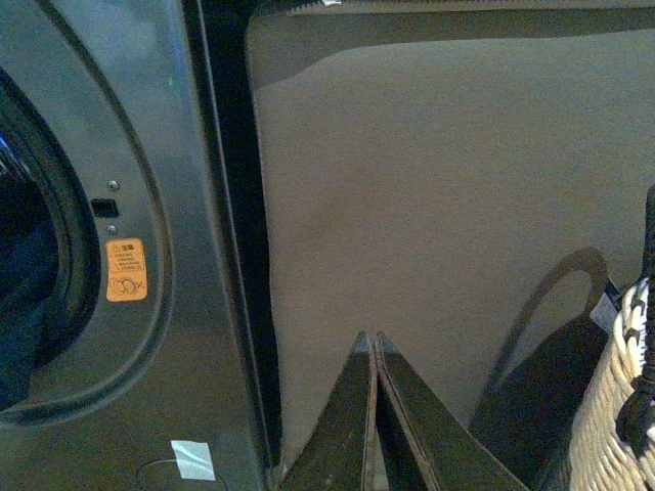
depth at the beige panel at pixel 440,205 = 12.4in
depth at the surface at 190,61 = 10.1in
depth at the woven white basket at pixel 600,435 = 9.5in
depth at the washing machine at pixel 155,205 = 12.2in
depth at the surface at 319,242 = 13.4in
